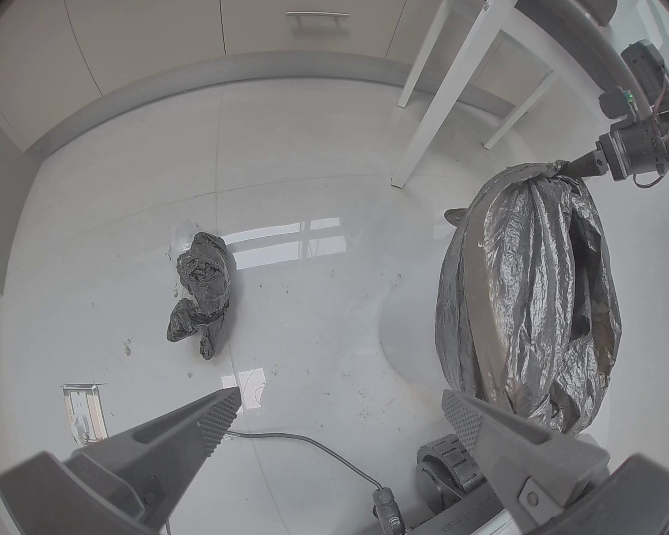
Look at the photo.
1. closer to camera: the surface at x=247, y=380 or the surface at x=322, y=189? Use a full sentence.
Of the surface at x=247, y=380 and the surface at x=322, y=189, nearest the camera position is the surface at x=247, y=380.
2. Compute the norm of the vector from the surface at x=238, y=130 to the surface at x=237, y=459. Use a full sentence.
The vector from the surface at x=238, y=130 to the surface at x=237, y=459 has a length of 25.6 inches.
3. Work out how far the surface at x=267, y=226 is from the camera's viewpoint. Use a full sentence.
Judging by eye, the surface at x=267, y=226 is 14.5 inches from the camera.
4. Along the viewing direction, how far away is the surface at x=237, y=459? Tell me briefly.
The surface at x=237, y=459 is at a depth of 9.1 inches.
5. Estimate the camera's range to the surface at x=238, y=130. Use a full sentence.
The distance between the lens and the surface at x=238, y=130 is 17.3 inches.
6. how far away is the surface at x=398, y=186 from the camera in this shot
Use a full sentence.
Relative to the camera, the surface at x=398, y=186 sits at a depth of 17.4 inches.
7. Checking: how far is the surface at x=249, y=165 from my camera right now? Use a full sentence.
The distance from the camera to the surface at x=249, y=165 is 16.1 inches.
